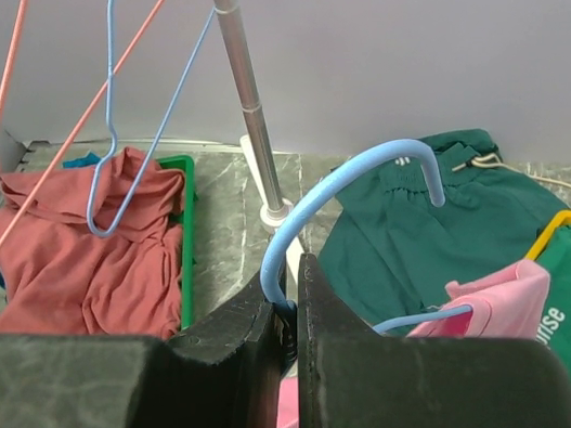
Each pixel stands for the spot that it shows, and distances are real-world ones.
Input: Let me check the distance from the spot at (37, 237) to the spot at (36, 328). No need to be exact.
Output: around 12 cm
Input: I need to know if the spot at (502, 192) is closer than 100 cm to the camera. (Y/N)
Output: Y
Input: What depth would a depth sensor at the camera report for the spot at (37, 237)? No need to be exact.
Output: around 57 cm
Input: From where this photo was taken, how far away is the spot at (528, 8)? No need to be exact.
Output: around 51 cm
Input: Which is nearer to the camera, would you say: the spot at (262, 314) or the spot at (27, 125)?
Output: the spot at (262, 314)
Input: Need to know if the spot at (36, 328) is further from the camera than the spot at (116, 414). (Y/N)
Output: Y
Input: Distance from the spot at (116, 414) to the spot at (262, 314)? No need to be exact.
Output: around 6 cm
